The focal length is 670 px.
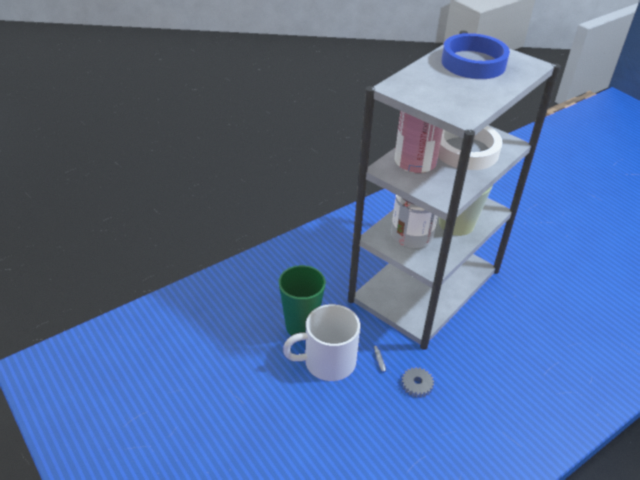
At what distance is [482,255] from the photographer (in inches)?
49.62

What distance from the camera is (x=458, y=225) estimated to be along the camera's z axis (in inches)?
41.72

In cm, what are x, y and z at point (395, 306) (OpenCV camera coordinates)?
(12.9, 11.4, 114.1)

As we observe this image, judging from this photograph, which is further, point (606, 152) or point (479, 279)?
point (606, 152)

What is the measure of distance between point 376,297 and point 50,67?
2.592 metres

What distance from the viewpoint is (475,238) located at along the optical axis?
107.5 centimetres

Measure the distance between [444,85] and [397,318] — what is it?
1.340ft

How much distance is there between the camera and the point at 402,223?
1.022 metres

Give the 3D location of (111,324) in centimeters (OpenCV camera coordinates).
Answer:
(-34.7, 14.1, 110.8)

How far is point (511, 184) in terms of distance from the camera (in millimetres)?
1428

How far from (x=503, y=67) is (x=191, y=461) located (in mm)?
697

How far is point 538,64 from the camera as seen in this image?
951mm

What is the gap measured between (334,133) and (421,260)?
1.844 metres

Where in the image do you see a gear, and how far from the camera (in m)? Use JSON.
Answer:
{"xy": [415, 387], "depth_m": 1.020}

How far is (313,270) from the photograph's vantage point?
1.068 m

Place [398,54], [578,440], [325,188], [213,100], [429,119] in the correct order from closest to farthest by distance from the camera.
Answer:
[429,119], [578,440], [325,188], [213,100], [398,54]

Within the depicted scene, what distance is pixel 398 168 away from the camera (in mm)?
982

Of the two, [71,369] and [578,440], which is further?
[71,369]
